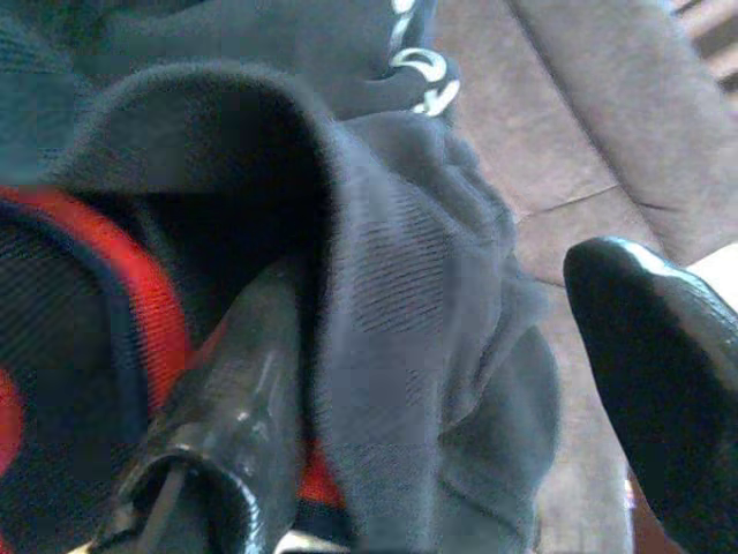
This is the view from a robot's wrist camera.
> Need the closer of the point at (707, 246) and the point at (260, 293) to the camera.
The point at (260, 293)
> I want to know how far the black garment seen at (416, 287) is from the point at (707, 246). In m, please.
1.084 m
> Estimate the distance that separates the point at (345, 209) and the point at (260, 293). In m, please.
0.018 m
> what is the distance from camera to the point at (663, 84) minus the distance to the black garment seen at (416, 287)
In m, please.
0.751 m
